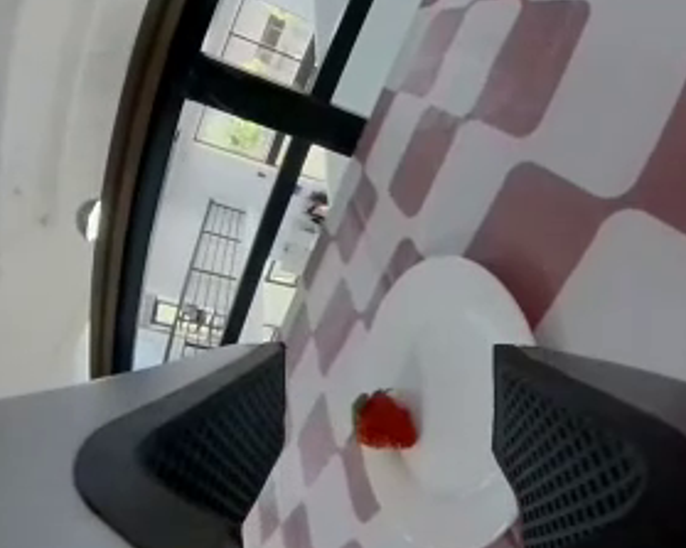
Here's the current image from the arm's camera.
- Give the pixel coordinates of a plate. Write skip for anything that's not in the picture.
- <456, 384>
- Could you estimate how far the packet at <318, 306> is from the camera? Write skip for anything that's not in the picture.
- skip
